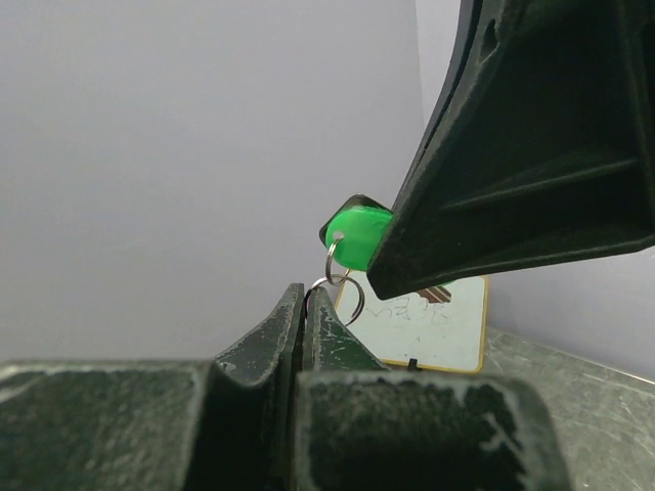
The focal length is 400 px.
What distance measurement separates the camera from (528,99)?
0.328ft

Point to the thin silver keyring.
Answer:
(360,297)

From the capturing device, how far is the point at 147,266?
65.4 cm

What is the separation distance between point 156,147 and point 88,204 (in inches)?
5.18

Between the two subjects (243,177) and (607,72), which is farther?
(243,177)

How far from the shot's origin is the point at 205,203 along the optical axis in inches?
27.10

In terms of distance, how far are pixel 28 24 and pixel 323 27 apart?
466 millimetres

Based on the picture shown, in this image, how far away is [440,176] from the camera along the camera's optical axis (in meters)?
0.114

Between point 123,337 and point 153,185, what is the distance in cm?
25.2

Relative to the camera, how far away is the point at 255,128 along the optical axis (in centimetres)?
71.3

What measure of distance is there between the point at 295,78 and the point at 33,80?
404 millimetres

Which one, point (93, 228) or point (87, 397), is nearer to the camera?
point (87, 397)

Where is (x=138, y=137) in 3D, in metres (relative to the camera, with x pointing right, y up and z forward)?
(-0.289, 0.171, 0.613)

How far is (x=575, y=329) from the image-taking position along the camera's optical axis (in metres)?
0.749

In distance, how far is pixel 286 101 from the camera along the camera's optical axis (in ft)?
2.417

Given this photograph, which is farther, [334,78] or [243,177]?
[334,78]

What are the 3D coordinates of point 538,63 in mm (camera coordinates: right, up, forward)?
(51, 45, 96)

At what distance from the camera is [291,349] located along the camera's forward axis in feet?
0.303
